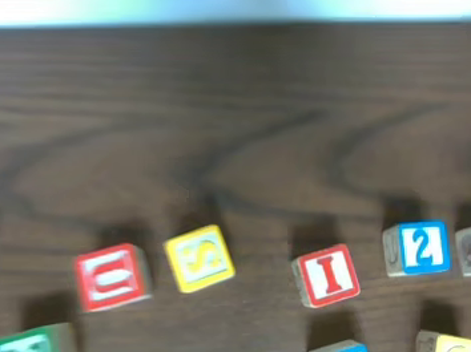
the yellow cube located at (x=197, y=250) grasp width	3.1 centimetres
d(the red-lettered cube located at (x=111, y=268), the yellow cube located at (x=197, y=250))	4.6 centimetres
